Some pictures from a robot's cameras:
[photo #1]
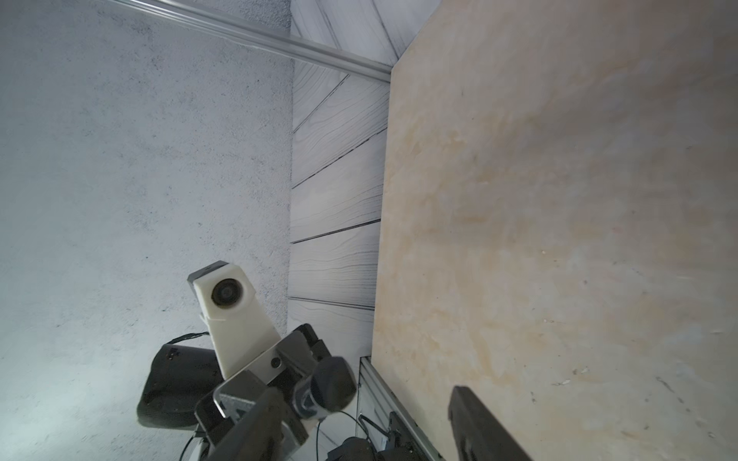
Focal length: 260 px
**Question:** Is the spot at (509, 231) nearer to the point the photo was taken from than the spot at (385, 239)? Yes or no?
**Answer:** yes

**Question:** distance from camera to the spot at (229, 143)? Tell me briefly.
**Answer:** I'd say 57.0 cm.

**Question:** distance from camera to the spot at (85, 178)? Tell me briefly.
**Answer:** Approximately 48.4 cm.

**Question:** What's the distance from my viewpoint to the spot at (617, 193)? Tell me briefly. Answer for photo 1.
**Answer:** It's about 20.5 cm away.

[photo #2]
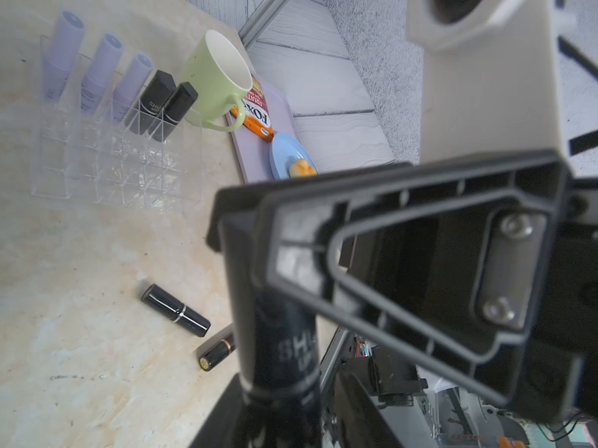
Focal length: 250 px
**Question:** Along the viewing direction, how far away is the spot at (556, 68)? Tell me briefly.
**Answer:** It's 7.7 cm away.

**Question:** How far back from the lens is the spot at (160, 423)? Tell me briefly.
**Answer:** It's 21.8 cm away.

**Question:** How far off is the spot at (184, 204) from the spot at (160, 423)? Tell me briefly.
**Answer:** Looks like 22.7 cm.

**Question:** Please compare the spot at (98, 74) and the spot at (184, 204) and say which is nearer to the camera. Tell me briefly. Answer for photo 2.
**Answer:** the spot at (98, 74)

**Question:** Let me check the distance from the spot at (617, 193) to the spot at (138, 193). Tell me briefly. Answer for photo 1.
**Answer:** I'd say 72.6 cm.

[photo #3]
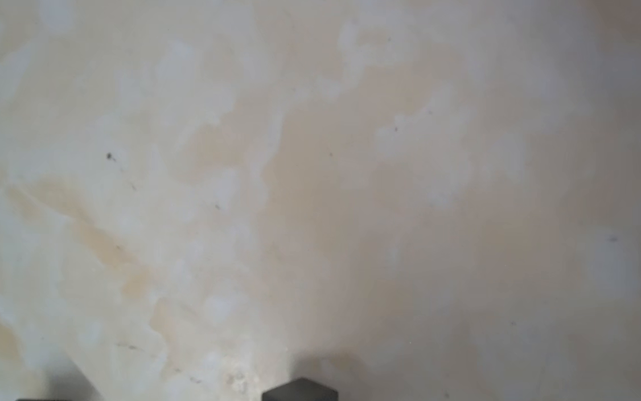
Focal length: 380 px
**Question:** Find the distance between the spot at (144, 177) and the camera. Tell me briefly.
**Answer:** 12.4 cm or so.

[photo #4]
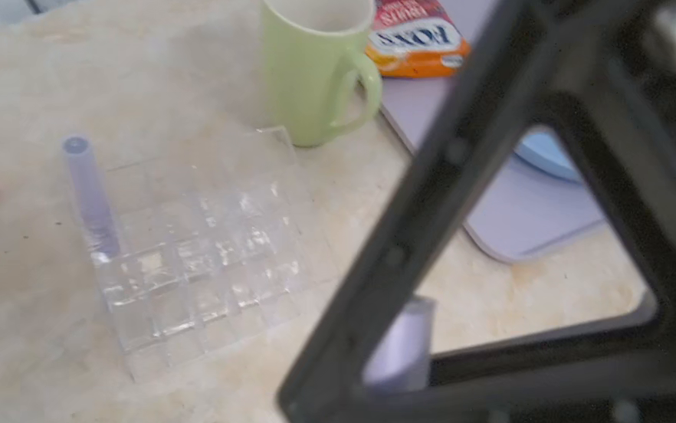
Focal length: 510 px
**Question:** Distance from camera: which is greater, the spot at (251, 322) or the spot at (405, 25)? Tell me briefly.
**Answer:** Farther: the spot at (405, 25)

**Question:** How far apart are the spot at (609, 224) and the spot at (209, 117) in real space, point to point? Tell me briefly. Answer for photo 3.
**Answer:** 11.1 cm

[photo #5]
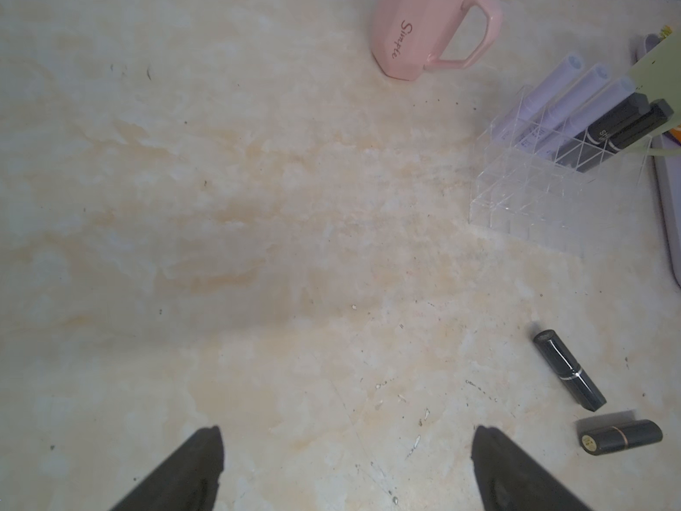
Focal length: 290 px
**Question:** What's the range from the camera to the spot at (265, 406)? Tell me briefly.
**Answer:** The spot at (265, 406) sits about 20.9 cm away.

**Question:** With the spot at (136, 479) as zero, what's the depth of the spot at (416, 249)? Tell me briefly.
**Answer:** About 9.5 cm further away.

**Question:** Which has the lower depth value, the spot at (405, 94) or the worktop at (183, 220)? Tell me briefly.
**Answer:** The worktop at (183, 220) sits closer.

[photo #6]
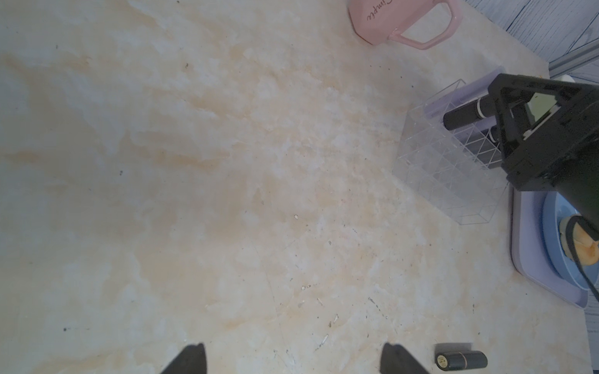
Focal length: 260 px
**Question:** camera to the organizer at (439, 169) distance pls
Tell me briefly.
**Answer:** Maybe 37.5 cm.

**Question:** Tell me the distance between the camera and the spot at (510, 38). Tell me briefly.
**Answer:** It's roughly 58.7 cm from the lens.

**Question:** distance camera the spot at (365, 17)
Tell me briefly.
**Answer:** It's about 31.6 cm away.

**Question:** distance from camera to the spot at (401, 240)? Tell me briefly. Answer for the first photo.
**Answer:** Around 53.5 cm.

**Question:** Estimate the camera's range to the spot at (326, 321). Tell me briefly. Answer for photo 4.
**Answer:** About 8.8 cm from the camera.

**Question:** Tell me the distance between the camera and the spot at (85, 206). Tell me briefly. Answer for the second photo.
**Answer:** That's 23.4 cm.

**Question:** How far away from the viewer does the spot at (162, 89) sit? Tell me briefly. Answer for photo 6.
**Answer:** The depth is 20.9 cm.

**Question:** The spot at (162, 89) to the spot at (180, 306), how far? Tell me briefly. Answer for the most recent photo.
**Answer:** Roughly 16.2 cm.

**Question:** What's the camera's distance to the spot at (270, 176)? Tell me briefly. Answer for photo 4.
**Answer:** Somewhere near 42.7 cm.

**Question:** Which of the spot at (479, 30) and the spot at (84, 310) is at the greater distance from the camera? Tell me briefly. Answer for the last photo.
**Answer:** It's the spot at (479, 30).

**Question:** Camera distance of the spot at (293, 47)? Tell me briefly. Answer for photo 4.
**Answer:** 38.2 cm or so.

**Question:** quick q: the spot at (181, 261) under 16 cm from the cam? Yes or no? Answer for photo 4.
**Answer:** no

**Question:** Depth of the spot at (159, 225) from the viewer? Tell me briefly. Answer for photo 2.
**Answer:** 29.0 cm, roughly.

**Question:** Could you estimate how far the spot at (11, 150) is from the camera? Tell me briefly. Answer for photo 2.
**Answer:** It's about 20.5 cm away.

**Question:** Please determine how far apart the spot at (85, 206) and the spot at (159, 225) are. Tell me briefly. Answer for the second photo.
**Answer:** Roughly 7.2 cm in a straight line.

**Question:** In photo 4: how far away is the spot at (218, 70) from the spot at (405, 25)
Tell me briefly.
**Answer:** About 18.0 cm, straight-line.

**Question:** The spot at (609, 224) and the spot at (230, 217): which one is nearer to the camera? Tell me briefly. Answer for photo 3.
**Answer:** That's the spot at (609, 224).

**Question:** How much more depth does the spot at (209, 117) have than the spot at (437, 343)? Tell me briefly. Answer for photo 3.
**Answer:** It's 2.0 cm farther away.

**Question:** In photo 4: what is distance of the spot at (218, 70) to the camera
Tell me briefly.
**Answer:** Approximately 49.3 cm.

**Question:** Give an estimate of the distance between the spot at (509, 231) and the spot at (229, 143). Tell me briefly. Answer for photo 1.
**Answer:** I get 57.4 cm.

